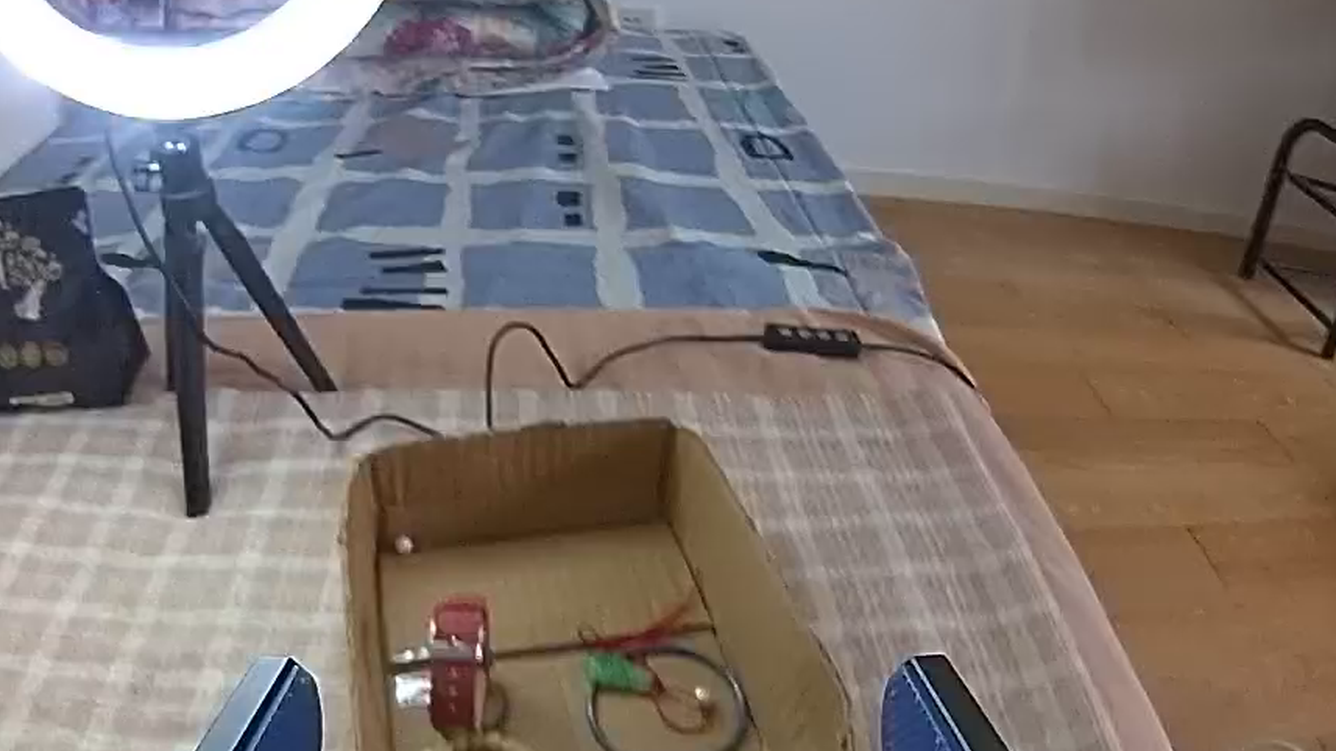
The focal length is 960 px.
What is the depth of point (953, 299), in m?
1.462
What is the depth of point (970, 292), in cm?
148.6
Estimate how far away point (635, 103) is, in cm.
118.6
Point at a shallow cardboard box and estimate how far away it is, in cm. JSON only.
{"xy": [572, 524], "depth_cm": 49.3}
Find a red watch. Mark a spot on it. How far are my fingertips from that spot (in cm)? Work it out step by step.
Where the fingertips would meet: at (609, 681), depth ≈ 12.9 cm
Red watch: at (460, 622), depth ≈ 36.8 cm
Ahead = object depth - fingertip depth = 36.8 - 12.9 = 23.9 cm
Right of the fingertips ≈ -5.6 cm
Down from the fingertips ≈ 4.4 cm
Total distance = √(ahead² + right² + down²) = √(23.9² + (-5.6)² + 4.4²) = 24.9 cm
